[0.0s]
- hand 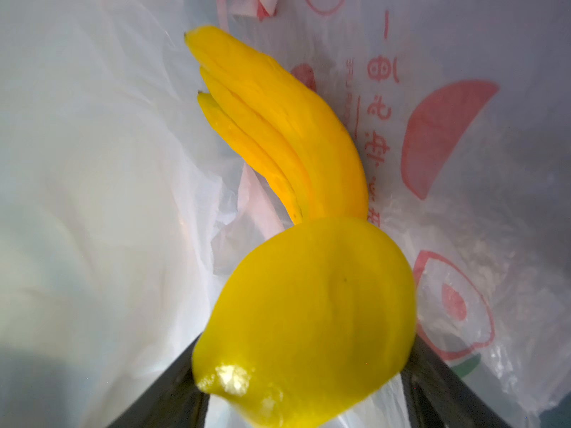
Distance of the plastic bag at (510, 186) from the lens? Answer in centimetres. ~8.8 centimeters
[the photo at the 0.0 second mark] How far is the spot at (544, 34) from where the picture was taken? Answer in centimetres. ~6.6 centimeters
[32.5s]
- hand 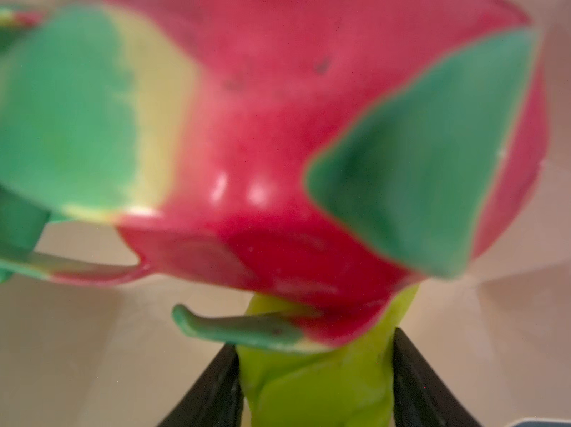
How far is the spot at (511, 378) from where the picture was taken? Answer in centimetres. ~8.8 centimeters
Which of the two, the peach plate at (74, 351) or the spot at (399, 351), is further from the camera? the peach plate at (74, 351)
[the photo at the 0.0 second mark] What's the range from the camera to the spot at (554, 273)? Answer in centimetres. ~8.4 centimeters
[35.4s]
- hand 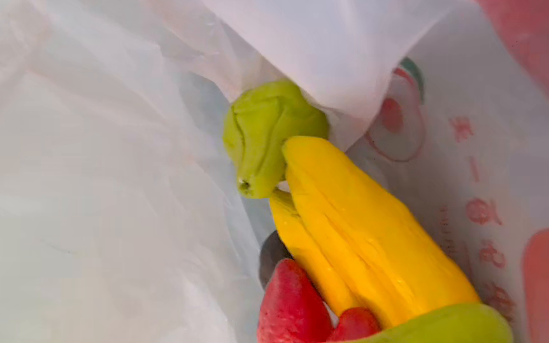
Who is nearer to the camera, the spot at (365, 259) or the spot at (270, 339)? the spot at (365, 259)
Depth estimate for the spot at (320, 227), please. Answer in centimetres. ~22.6 centimeters
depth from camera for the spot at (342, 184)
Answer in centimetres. ~20.3 centimeters
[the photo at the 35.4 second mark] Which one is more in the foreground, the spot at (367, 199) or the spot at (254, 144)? the spot at (367, 199)
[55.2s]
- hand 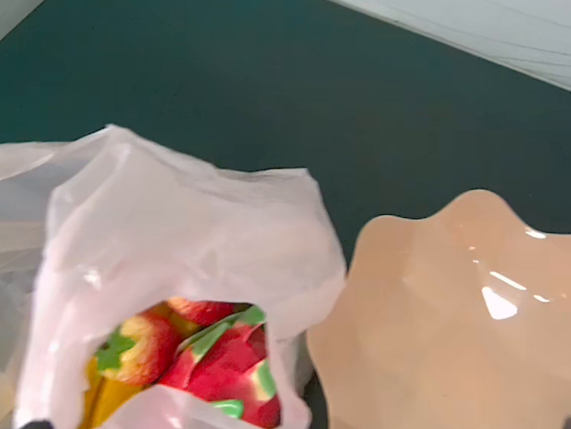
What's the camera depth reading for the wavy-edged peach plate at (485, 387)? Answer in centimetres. ~43.3 centimeters
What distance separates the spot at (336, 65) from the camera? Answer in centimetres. ~62.7 centimeters
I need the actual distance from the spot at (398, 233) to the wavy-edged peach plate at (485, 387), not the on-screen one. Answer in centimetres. ~13.5 centimeters
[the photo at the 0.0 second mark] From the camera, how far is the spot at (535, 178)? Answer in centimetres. ~8.1 centimeters
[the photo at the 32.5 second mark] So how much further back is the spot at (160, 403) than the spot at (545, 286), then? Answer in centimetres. ~3.4 centimeters
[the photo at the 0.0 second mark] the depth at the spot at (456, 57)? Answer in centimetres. ~8.7 centimeters
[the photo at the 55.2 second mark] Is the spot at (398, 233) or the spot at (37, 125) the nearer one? the spot at (398, 233)
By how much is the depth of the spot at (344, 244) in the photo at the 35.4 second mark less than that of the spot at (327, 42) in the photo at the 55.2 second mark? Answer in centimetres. 43.4 centimeters
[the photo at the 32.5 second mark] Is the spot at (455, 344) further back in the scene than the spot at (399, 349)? yes
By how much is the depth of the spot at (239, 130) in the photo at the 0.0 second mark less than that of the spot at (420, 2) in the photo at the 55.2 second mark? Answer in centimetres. 44.3 centimeters
